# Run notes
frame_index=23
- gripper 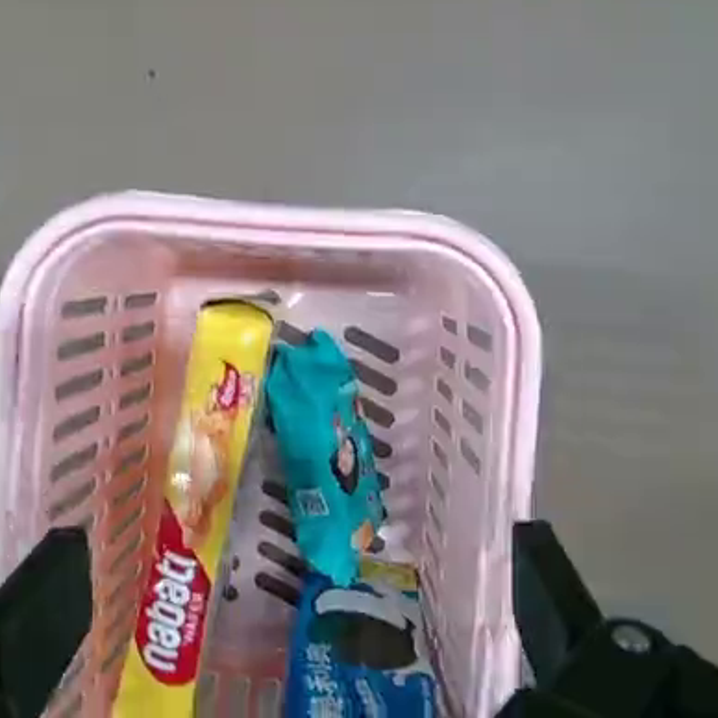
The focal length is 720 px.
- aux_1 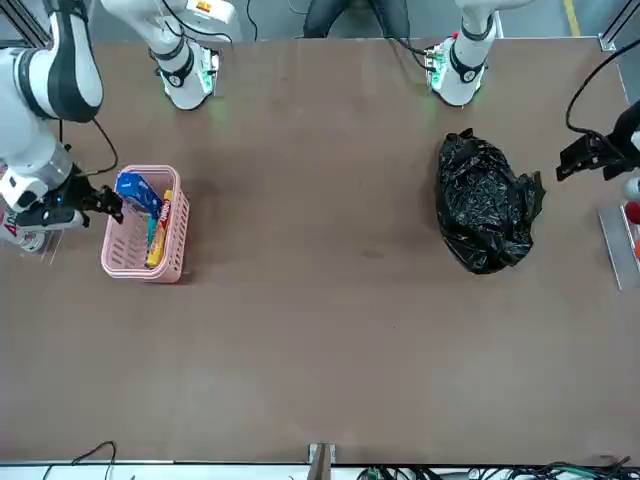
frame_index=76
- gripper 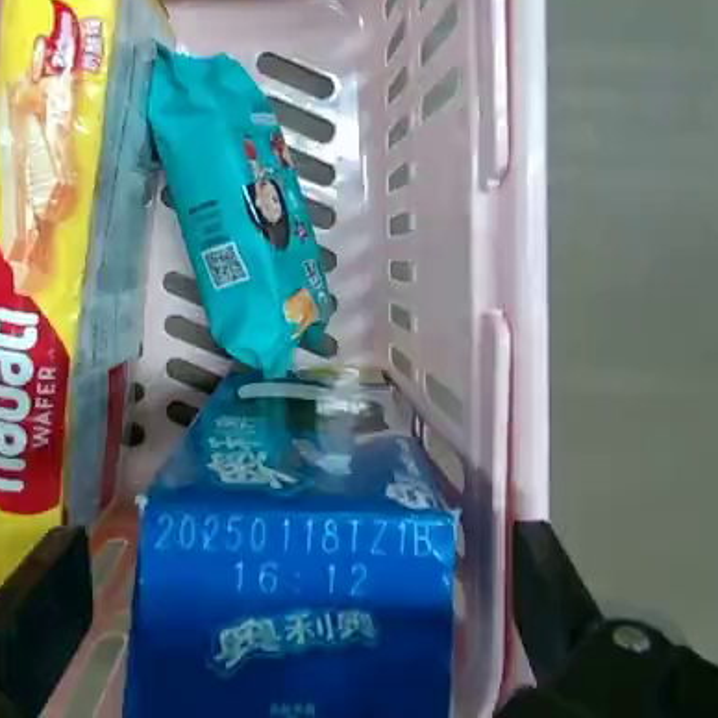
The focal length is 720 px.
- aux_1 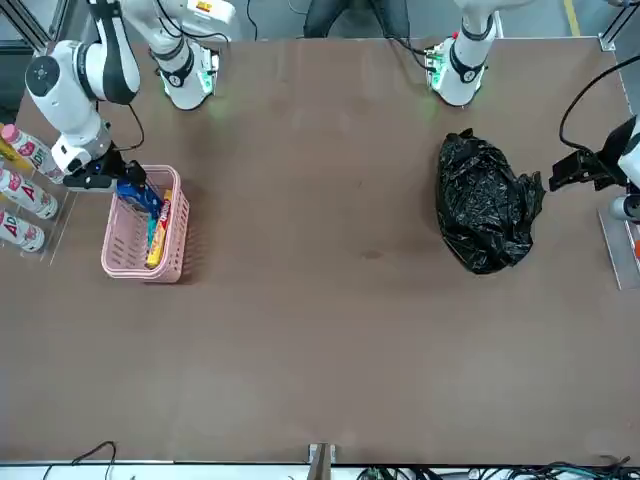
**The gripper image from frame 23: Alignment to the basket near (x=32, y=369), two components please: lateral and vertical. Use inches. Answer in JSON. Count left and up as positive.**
{"left_in": 4.3, "up_in": 0.3}

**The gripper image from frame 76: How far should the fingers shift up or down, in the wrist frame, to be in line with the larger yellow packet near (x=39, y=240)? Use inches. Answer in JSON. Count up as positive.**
{"up_in": 2.3}

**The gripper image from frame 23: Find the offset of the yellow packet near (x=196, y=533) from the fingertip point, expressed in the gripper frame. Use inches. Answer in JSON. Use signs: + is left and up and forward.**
{"left_in": 2.3, "up_in": -3.0, "forward_in": 6.0}

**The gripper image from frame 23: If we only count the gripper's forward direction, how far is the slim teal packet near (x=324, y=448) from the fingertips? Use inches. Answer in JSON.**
{"result_in": 7.9}

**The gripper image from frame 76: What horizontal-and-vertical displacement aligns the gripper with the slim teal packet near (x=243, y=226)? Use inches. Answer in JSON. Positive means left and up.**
{"left_in": 1.1, "up_in": 2.4}

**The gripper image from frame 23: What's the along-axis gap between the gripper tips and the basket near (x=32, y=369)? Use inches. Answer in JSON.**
{"result_in": 4.5}

